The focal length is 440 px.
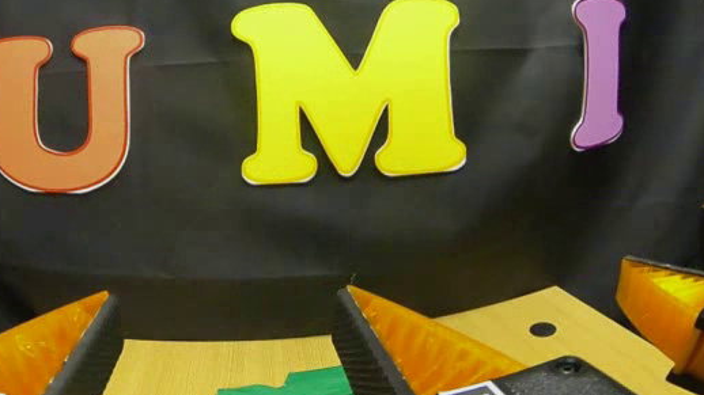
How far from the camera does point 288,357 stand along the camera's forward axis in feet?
2.403

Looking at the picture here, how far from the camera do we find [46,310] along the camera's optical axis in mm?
653

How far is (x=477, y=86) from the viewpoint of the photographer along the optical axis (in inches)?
29.03

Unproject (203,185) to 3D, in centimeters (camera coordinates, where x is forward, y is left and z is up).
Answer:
(67.1, 23.8, 1.9)

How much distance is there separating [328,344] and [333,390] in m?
0.148

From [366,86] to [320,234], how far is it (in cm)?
28.8

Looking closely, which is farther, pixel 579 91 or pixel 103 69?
pixel 579 91

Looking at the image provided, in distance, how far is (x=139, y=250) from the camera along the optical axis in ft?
2.179

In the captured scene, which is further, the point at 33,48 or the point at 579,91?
the point at 579,91

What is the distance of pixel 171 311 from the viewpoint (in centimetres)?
70.7

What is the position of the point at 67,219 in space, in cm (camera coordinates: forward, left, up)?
(62.0, 47.0, -6.1)

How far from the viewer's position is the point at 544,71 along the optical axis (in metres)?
0.758

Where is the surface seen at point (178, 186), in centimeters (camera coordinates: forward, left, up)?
(66.1, 27.7, 1.5)

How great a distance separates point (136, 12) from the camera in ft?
1.943

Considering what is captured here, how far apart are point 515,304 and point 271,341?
1.719ft

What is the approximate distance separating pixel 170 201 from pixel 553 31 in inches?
31.66

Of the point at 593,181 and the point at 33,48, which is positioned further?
the point at 593,181

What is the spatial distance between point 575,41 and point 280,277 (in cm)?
77.1

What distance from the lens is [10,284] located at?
0.623 metres

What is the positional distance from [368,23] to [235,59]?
23.4 cm

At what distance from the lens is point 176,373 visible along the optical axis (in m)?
0.647
